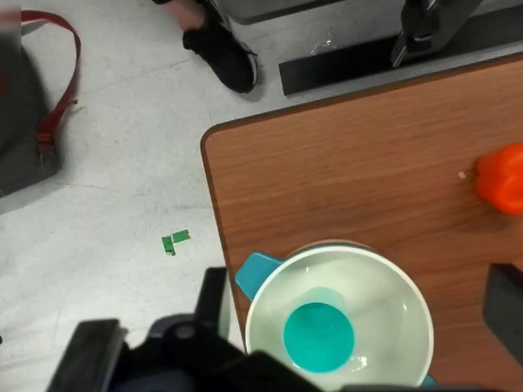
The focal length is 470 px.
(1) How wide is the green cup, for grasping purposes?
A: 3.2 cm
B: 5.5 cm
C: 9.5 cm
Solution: B
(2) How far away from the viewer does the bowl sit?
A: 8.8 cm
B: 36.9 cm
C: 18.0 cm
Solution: B
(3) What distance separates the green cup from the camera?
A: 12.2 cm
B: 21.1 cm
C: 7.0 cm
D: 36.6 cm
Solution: D
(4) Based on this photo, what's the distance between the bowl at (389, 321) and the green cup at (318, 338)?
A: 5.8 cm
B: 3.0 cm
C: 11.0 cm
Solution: A
